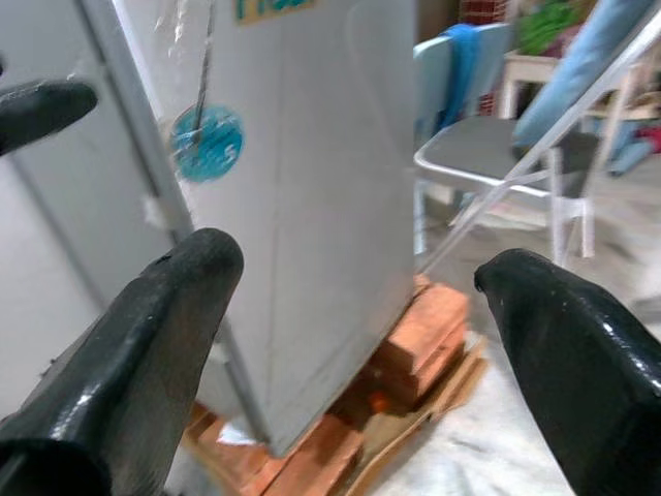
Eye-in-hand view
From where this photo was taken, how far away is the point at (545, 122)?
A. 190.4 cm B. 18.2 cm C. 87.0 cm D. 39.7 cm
C
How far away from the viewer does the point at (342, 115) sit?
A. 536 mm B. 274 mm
A
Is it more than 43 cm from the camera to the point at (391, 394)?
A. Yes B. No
A
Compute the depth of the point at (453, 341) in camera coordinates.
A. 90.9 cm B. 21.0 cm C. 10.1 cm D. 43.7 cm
A
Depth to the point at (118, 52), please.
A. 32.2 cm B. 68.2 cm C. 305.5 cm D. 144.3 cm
A
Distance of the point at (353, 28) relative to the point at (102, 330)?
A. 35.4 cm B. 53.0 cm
B
